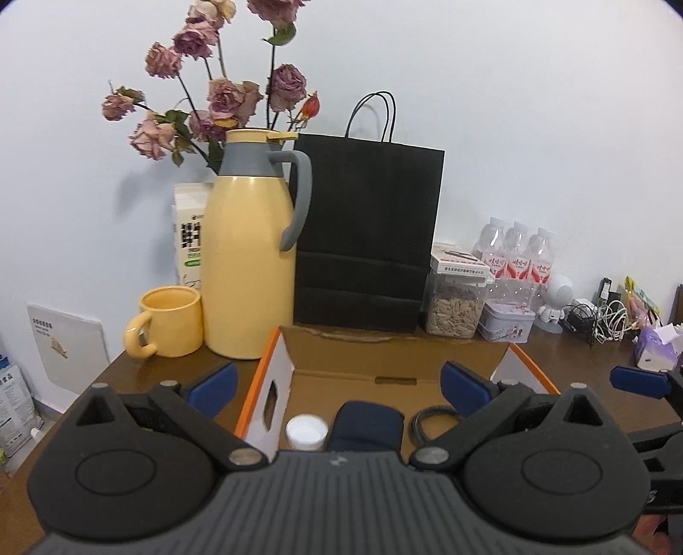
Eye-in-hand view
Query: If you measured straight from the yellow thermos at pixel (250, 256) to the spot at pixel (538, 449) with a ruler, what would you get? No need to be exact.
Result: 38 centimetres
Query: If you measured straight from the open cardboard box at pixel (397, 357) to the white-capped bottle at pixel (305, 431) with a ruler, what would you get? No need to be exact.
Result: 17 centimetres
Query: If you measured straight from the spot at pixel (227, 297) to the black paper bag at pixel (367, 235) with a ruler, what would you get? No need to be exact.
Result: 26 centimetres
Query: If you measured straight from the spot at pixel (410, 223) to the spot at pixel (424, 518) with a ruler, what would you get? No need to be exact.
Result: 51 centimetres
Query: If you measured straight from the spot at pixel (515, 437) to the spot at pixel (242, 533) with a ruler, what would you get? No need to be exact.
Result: 6 centimetres
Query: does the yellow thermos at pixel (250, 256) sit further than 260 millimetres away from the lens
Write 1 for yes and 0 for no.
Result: 1
